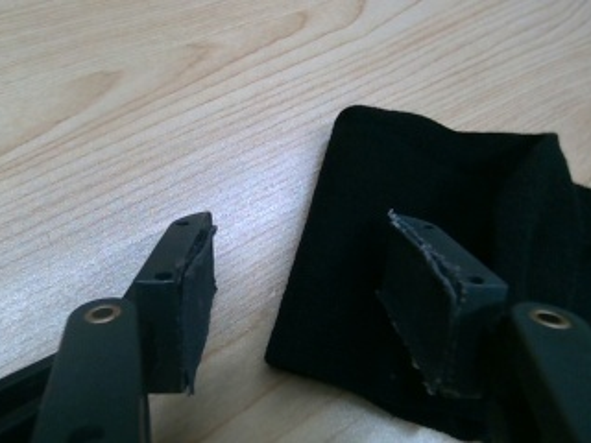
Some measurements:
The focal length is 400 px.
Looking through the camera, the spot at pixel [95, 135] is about 4.7 in away.
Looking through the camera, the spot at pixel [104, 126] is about 4.8 in away.
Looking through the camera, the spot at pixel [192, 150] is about 4.9 in away.
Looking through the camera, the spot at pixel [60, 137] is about 4.5 in away.
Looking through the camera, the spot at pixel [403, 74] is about 6.6 in away.
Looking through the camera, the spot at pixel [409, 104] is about 6.3 in away.
